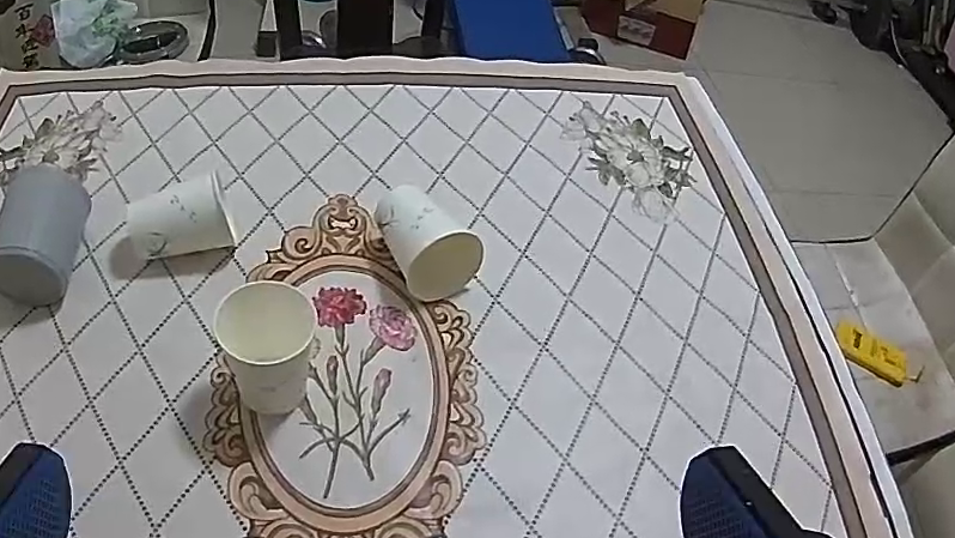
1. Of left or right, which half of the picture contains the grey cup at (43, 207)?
left
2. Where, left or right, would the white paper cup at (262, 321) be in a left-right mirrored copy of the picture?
right
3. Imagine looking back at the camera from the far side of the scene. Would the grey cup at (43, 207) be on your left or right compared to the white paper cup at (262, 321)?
right
